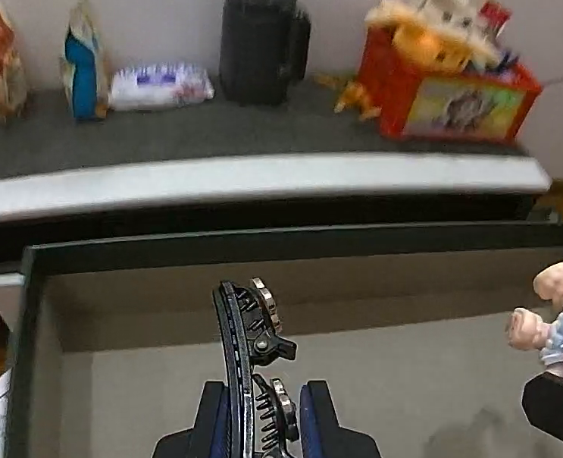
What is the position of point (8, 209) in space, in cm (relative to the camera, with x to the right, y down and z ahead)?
(-43.2, -4.0, 65.5)

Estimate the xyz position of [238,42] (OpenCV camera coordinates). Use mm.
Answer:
(-74, -336, 793)

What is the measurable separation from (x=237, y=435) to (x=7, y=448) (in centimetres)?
8.1

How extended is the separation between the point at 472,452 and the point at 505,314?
0.09 m

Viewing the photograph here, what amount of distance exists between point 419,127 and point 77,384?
2.693ft

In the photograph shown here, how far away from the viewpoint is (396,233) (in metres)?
0.20

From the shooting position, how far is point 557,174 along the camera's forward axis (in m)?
1.45

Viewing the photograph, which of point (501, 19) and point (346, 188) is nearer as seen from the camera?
point (346, 188)

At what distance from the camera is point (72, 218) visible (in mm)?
692

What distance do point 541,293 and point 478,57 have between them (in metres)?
0.72

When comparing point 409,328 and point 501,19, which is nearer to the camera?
point 409,328

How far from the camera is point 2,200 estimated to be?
664 millimetres

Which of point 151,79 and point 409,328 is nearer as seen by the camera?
point 409,328

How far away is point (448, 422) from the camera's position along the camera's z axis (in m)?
0.20

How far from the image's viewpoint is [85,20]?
0.72 m

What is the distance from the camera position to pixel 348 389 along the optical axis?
0.20m

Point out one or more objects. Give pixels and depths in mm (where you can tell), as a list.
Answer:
- long black hair clip (256,430)
- dark-rimmed open box (29,353): 152 mm
- black jug (264,42): 776 mm
- low cabinet (242,171): 762 mm
- red toy box (454,96): 822 mm

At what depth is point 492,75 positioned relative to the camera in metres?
0.82
